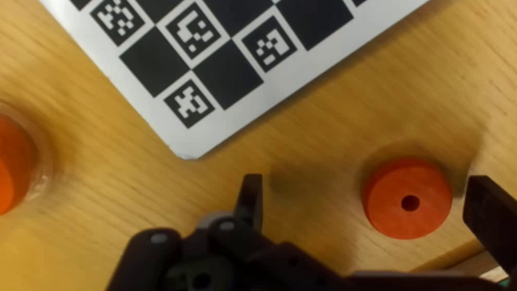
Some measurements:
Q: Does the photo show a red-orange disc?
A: Yes.
